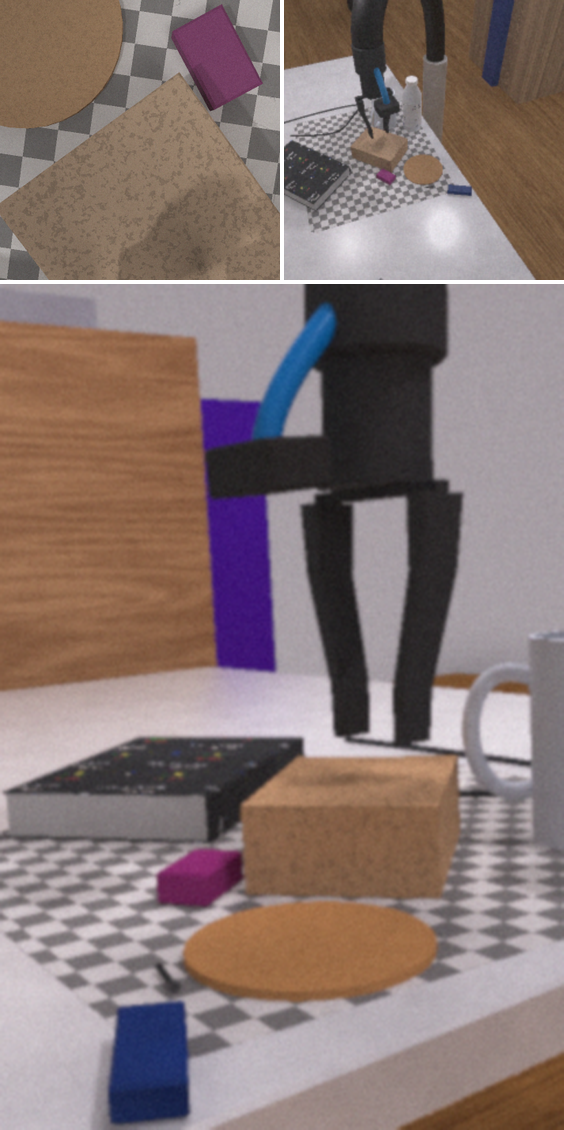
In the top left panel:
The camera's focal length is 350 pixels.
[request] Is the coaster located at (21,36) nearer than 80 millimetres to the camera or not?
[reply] Nope.
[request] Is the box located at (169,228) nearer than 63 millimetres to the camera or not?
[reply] Nope.
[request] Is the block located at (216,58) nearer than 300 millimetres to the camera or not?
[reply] Yep.
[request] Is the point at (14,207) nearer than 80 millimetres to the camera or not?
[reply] Nope.
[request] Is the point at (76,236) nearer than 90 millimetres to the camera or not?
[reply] Nope.
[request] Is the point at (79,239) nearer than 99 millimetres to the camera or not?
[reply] Nope.
